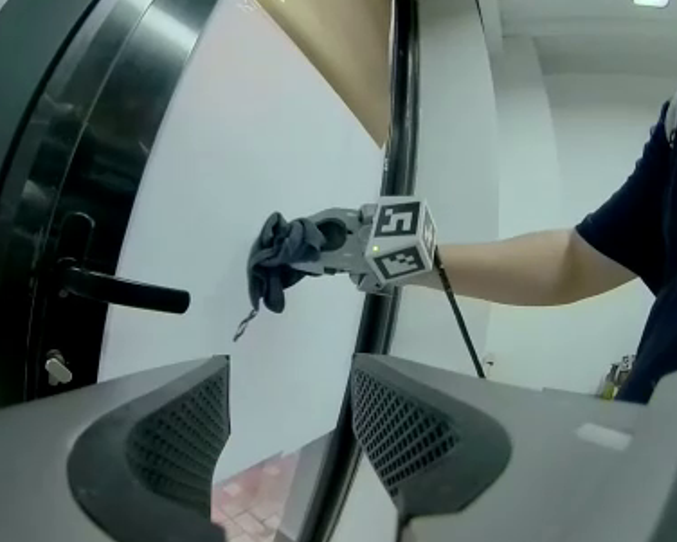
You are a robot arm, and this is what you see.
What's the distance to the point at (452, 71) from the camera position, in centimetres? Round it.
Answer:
92
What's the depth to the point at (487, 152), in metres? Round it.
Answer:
0.86
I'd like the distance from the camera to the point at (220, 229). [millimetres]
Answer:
339
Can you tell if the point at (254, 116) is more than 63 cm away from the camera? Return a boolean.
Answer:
false
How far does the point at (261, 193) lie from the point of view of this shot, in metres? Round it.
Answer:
0.40
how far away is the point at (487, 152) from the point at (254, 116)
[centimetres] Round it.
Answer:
84
